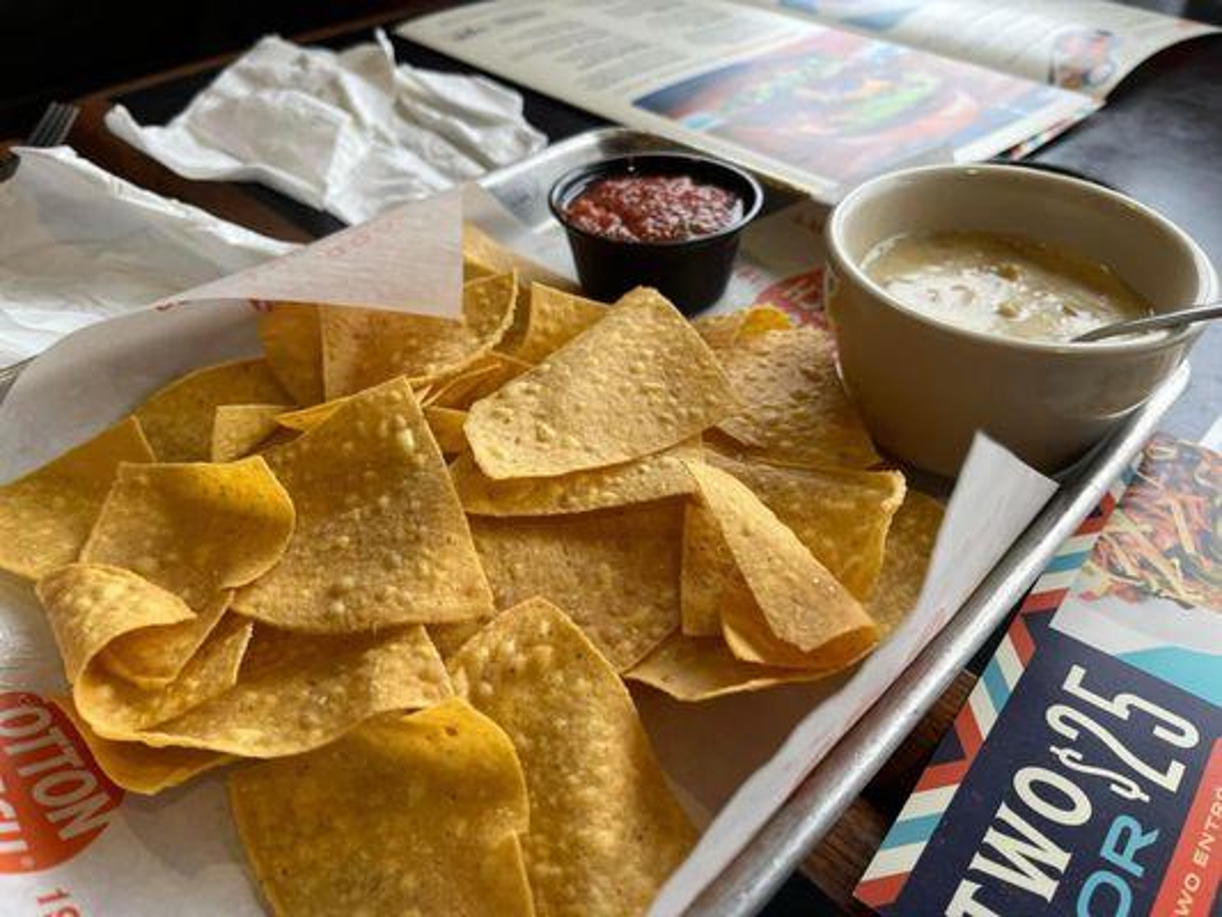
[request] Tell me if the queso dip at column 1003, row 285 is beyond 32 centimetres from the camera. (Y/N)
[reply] Y
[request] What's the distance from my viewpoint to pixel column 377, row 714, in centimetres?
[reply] around 37.8 centimetres
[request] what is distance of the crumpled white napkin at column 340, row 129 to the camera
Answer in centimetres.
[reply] around 64.2 centimetres
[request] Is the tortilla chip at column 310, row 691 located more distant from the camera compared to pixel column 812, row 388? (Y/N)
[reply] N
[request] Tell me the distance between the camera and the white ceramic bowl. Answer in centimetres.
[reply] around 42.6 centimetres
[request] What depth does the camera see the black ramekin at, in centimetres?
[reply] around 51.9 centimetres
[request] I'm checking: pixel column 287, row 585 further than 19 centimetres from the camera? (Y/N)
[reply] Y
